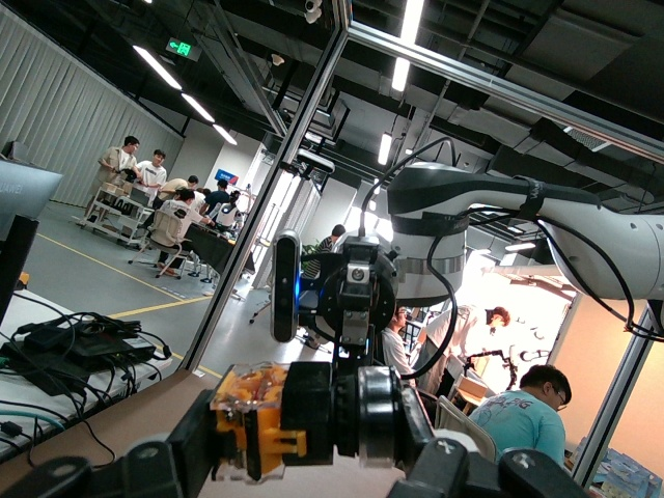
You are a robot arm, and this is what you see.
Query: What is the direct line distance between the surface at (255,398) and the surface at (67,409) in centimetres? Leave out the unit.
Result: 89.2
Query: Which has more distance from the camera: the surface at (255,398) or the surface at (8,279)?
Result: surface at (8,279)
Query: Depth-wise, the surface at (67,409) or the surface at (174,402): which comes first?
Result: surface at (67,409)
